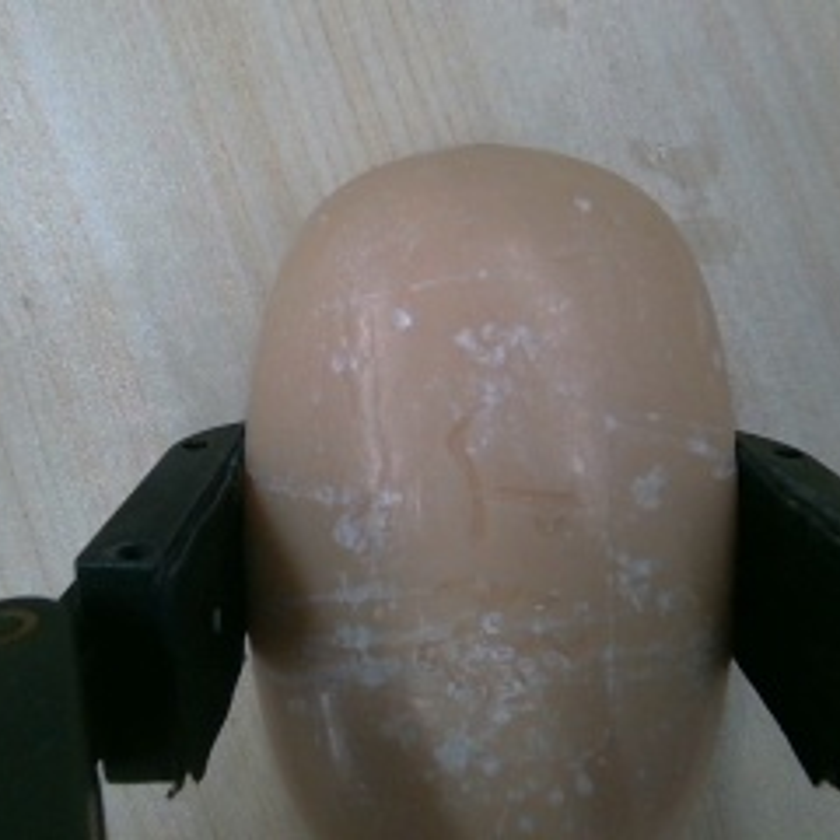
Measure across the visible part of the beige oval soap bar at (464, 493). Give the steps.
Physical size: about 5.0 cm
Edges: (250, 493), (733, 493)
Size in pixels = 733 - 250 = 483 px
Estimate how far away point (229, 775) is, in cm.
11.0
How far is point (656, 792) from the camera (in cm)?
7.3
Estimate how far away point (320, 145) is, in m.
0.106
